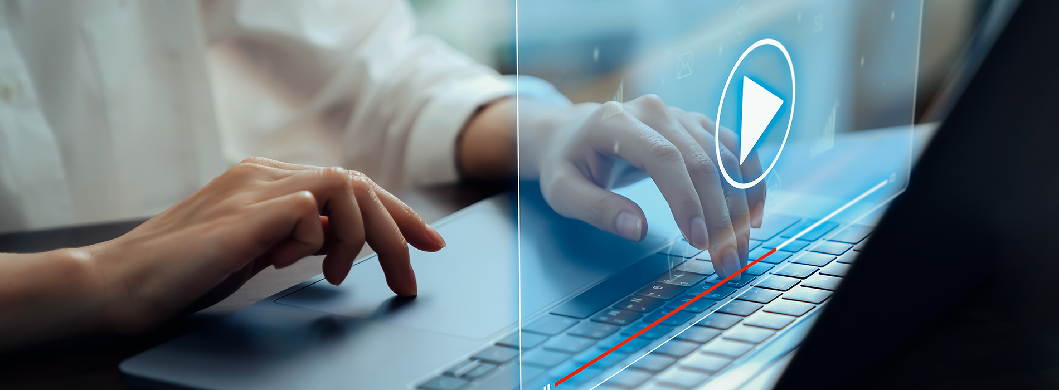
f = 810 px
Input: How far off is the spacebar key at column 614, row 287 from whoever took this picture?
A. 796 millimeters B. 450 millimeters
Output: B
Input: I'm trying to tell which is farther from the camera, the point at column 913, row 94 or the point at column 572, row 27.
A. the point at column 572, row 27 B. the point at column 913, row 94
Output: B
Input: Estimate the real-world distance between the point at column 572, row 27 and the spacebar key at column 614, row 287.
A. 146 millimeters B. 278 millimeters
Output: A
Input: distance from camera to the point at column 753, row 113?
A. 145 millimeters B. 958 millimeters C. 511 millimeters D. 272 millimeters
Output: C
Input: Judge whether the point at column 702, row 331 lies more than 200 millimeters away from the camera.
A. Yes B. No
Output: A
